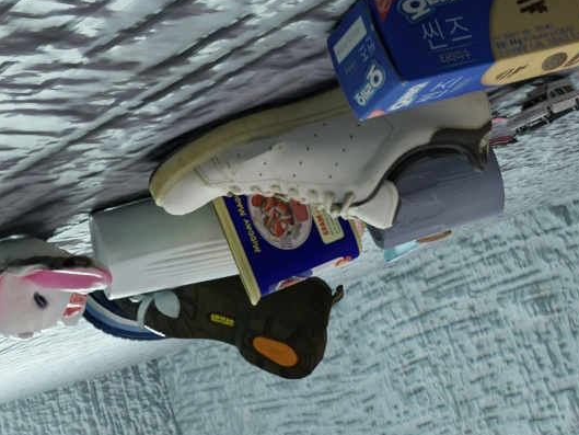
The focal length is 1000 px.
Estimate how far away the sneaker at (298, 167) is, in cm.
69.5
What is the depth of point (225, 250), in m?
0.800
